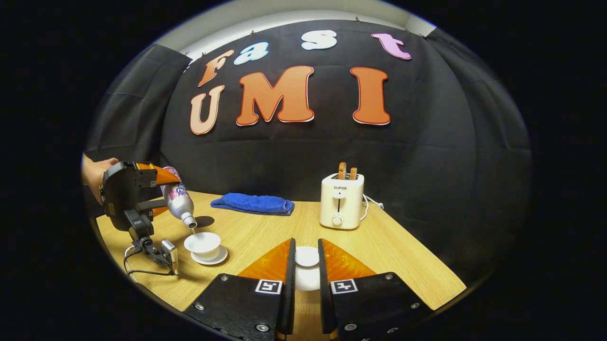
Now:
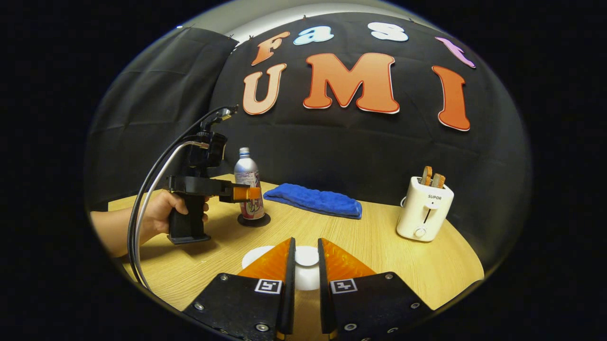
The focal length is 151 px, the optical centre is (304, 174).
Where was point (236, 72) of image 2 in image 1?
[186, 92]
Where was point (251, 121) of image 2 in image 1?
[198, 141]
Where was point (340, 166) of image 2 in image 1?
[270, 173]
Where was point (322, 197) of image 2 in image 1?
[258, 200]
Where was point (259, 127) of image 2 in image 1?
[204, 145]
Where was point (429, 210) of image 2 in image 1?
[339, 200]
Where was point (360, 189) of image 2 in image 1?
[292, 191]
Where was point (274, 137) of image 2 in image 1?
[216, 153]
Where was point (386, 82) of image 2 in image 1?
[303, 93]
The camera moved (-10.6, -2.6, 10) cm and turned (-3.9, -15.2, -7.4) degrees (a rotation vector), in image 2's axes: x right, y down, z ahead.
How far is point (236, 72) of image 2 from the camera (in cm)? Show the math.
In image 1: (186, 92)
Lens distortion: too large to triangulate
Estimated depth ≈ 70.3 cm
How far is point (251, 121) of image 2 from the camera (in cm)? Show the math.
In image 1: (198, 141)
Lens distortion: too large to triangulate
Estimated depth ≈ 73.4 cm
